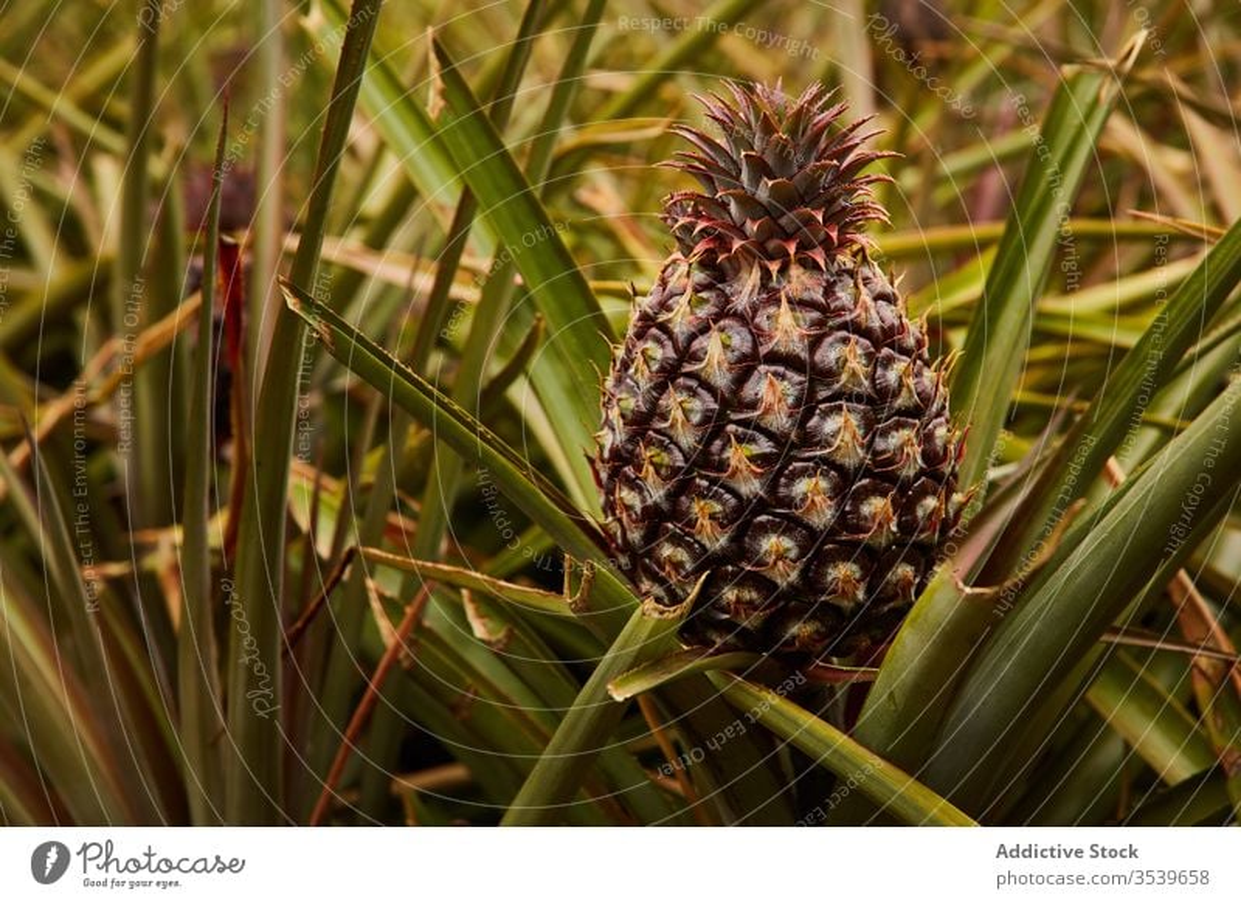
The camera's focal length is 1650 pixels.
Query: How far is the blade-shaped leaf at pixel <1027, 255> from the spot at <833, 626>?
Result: As the crow flies, the blade-shaped leaf at pixel <1027, 255> to the spot at <833, 626> is 19.5 centimeters.
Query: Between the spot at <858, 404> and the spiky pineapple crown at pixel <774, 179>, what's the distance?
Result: As the crow flies, the spot at <858, 404> to the spiky pineapple crown at pixel <774, 179> is 9.6 centimeters.
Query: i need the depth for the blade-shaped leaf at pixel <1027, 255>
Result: The picture puts the blade-shaped leaf at pixel <1027, 255> at a depth of 73.6 centimeters.
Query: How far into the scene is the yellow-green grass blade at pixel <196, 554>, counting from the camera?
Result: From the viewpoint of this photo, the yellow-green grass blade at pixel <196, 554> is 70.1 centimeters away.
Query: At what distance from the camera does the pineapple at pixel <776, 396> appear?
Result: The range from the camera to the pineapple at pixel <776, 396> is 64.6 centimeters.
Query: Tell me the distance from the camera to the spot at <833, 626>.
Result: The distance from the camera to the spot at <833, 626> comes out to 67.2 centimeters.
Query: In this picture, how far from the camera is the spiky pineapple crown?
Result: In camera coordinates, the spiky pineapple crown has a depth of 65.8 centimeters.
